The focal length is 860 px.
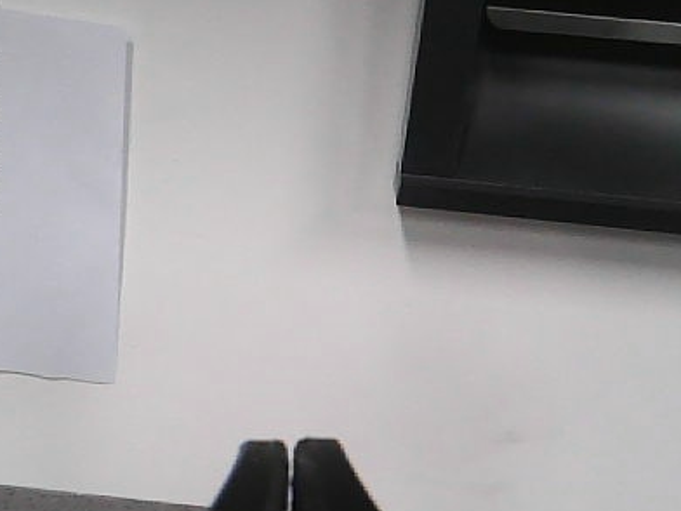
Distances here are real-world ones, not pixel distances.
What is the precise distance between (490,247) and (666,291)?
0.135 meters

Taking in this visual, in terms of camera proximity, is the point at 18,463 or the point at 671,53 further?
the point at 18,463

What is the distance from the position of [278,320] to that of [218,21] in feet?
0.769

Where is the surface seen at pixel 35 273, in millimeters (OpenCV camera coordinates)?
(-241, 15, 683)

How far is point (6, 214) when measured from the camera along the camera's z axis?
0.664m

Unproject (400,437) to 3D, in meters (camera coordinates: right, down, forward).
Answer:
(0.052, 0.153, 0.721)

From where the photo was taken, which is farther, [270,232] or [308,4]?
[270,232]

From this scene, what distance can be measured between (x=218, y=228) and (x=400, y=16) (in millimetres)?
208

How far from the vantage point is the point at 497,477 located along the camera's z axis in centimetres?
72.6

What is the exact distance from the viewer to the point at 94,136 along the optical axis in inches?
25.53

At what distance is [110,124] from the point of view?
0.647 metres

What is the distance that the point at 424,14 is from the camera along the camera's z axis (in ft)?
1.855

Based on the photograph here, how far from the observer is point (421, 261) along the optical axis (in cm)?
67.5

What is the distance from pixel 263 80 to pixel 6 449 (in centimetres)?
39.1

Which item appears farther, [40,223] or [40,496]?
[40,496]

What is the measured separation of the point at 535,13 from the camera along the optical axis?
555 millimetres

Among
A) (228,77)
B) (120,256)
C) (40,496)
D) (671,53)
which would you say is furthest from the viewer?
(40,496)

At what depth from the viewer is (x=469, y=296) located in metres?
0.681

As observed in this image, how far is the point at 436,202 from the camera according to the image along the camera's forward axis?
0.591m

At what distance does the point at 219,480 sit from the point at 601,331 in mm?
340

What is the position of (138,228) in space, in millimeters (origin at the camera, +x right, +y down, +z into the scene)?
(-157, -20, 676)

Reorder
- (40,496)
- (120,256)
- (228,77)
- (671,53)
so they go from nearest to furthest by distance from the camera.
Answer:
(671,53) < (228,77) < (120,256) < (40,496)

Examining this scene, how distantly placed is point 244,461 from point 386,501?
662mm
